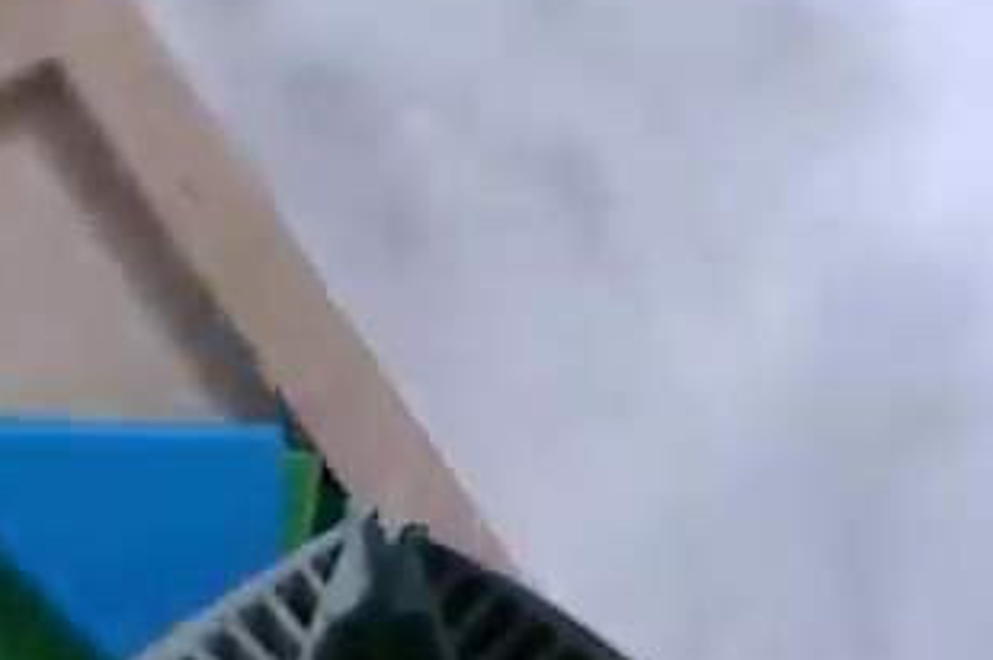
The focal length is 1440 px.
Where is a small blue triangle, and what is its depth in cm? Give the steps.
Position in the image: (129, 520)
Edges: (75, 631), (82, 420)
Apparent size = √((82 − 75)² + (631 − 420)²) = 211 px
True size ≈ 1.8 cm
Depth = focal length × true size / apparent size = 1440 × 1.8 / 211 = 12.3 cm
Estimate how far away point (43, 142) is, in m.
0.143
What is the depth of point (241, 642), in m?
0.104
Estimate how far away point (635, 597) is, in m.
0.150
